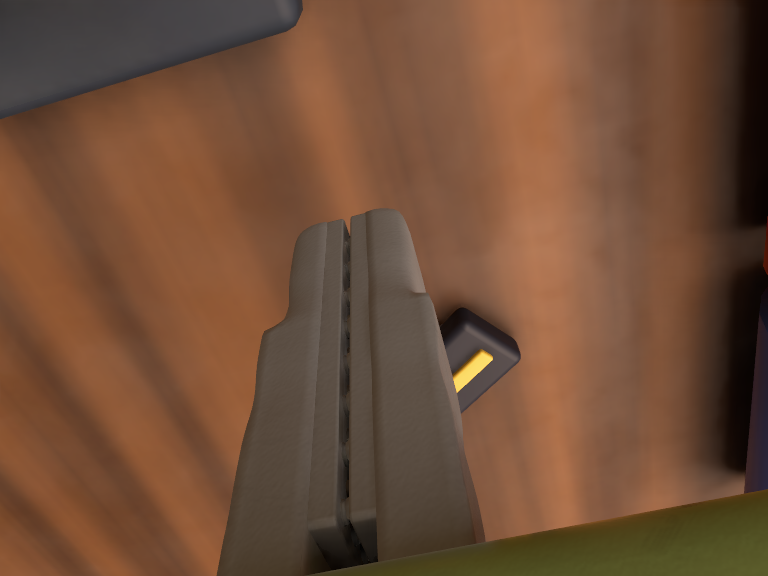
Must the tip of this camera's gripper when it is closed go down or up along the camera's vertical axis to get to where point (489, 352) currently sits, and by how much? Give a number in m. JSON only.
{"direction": "down", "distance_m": 0.038}

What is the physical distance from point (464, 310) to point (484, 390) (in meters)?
0.03

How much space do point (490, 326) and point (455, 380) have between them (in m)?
0.02

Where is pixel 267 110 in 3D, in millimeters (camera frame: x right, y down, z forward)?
(-33, -50, 171)

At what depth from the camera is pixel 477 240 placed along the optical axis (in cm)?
19.7

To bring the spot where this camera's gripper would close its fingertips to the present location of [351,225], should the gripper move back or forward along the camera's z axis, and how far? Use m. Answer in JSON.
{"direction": "back", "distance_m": 0.025}

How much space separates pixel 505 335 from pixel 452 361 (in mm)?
21

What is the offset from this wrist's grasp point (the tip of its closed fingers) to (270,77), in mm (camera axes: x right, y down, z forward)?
(-25, -41, 21)

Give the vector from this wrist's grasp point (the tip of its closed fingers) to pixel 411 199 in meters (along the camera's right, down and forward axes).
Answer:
(0.014, -0.011, 0.043)

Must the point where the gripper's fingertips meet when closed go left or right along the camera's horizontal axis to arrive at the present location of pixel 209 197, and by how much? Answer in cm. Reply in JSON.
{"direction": "left", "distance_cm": 4.7}

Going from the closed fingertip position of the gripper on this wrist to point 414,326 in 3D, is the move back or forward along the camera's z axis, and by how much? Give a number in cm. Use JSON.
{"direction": "back", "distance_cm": 5.6}

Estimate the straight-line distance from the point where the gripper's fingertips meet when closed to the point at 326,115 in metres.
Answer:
0.04

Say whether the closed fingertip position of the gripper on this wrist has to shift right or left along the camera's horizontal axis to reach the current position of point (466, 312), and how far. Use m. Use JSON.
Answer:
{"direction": "right", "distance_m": 0.033}

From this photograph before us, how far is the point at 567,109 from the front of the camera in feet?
0.57

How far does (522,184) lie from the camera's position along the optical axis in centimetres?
18.7

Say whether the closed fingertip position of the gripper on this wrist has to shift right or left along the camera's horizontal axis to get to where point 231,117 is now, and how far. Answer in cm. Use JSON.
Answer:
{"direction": "left", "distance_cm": 3.7}

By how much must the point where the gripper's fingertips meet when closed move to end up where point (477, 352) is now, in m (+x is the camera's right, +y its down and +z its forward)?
(0.037, 0.038, 0.060)

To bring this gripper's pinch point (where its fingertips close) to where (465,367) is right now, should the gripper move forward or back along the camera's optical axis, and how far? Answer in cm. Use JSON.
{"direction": "forward", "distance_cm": 6.3}

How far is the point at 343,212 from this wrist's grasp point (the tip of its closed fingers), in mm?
46

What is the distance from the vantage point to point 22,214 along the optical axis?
0.19 m
